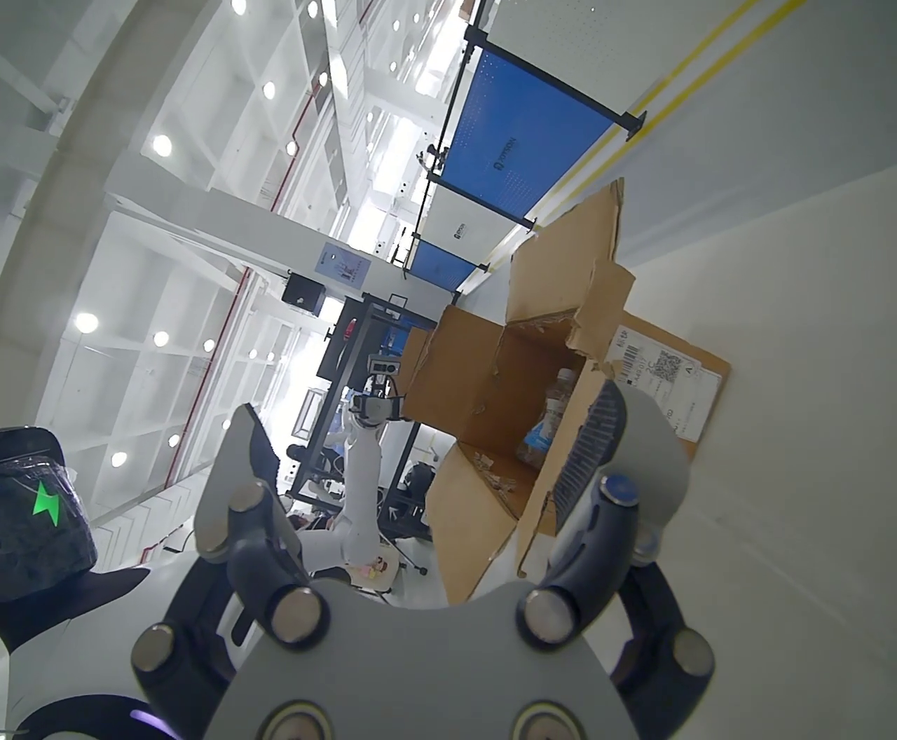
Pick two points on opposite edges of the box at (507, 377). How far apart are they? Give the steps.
Physical span ≈ 45.8 cm
Edges: (442, 578), (560, 218)
Span in the image = √((560 − 442)² + (578 − 218)²) = 379 px
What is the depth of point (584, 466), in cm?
8.3
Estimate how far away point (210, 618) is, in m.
0.068
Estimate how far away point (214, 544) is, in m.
0.072
